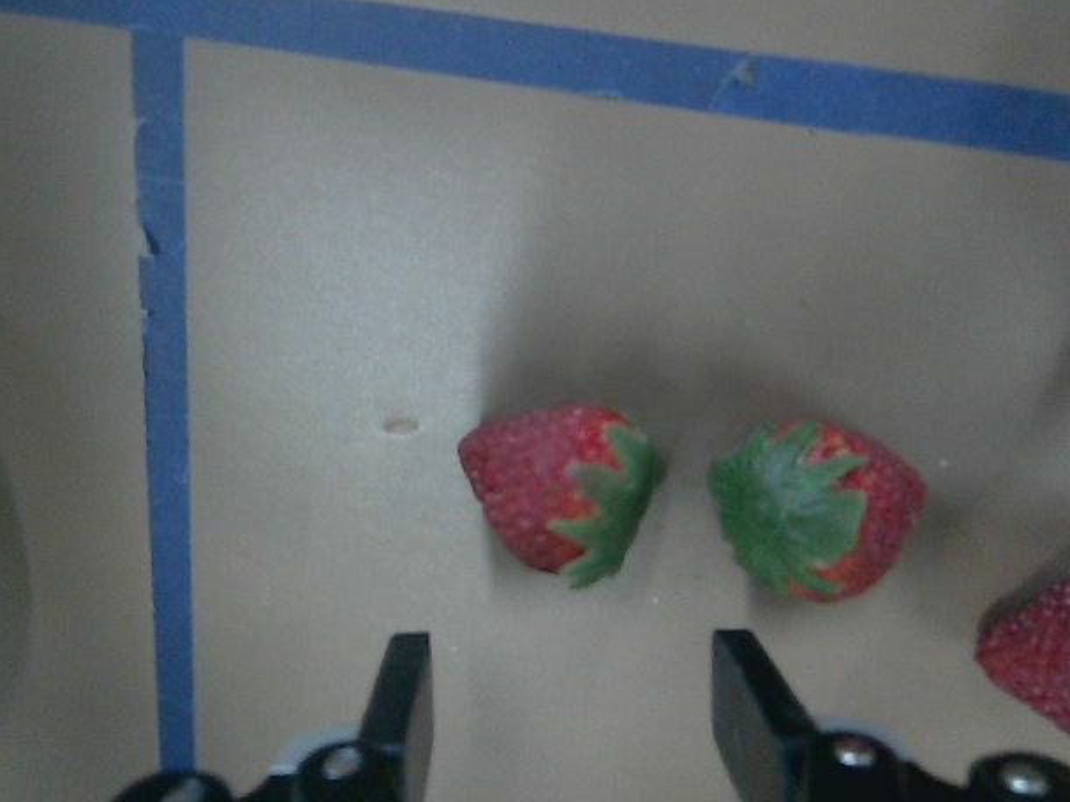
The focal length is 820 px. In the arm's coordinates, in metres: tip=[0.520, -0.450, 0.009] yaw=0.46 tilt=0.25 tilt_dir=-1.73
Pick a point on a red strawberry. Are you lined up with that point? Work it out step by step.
Red strawberry: pixel (563, 476)
Where the gripper would land: (576, 630)
Gap right in the image ~ 0.000 m
Gap up in the image ~ 0.049 m
Image right, in the arm's axes = (cos(yaw), sin(yaw)) = (cos(0.46), sin(0.46)) = (0.896, 0.444)
Image up, in the arm's axes = (-sin(yaw), cos(yaw)) = (-0.444, 0.896)
Move = gap right * image right + gap up * image up = 0.000 * (0.896, 0.444) + 0.049 * (-0.444, 0.896) = (-0.022, 0.044) m
Target = tip + move = (0.520, -0.450) + (-0.022, 0.044) = (0.498, -0.406) m
Length of the move = sqrt((-0.022)**2 + 0.044**2) = 0.049 m
Lined up (within 0.02 m)? 0.049 >= 0.02, so no
